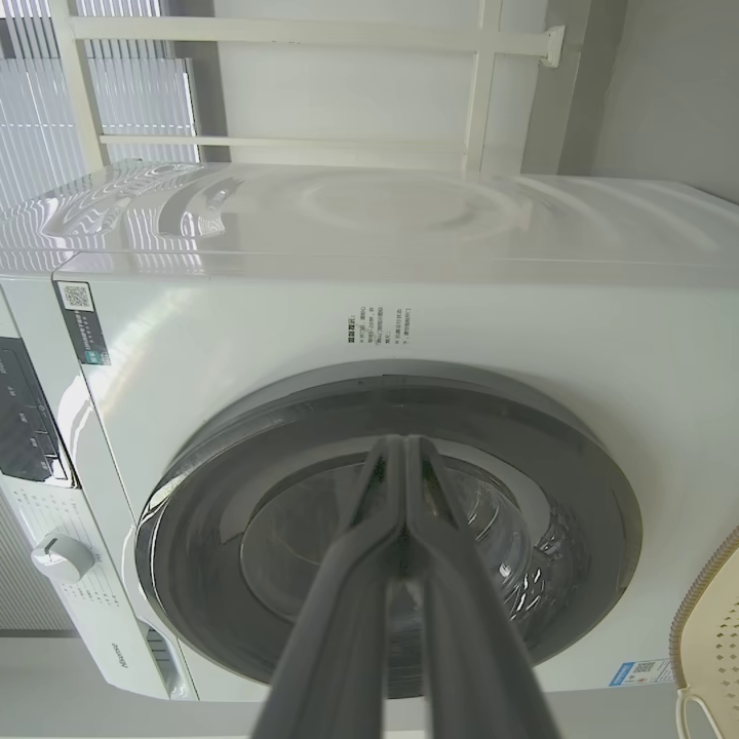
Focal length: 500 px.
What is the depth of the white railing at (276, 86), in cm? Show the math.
Physical span: about 80.5 cm
Edges: (68, 86), (491, 86)
Span in the image = 491 - 68 = 423 px
Distance = focal length * physical span / span in the image = 500 * 80.5 / 423 = 95.2 cm
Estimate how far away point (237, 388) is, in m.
0.391
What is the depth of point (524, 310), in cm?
36.5
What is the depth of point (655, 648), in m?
0.628
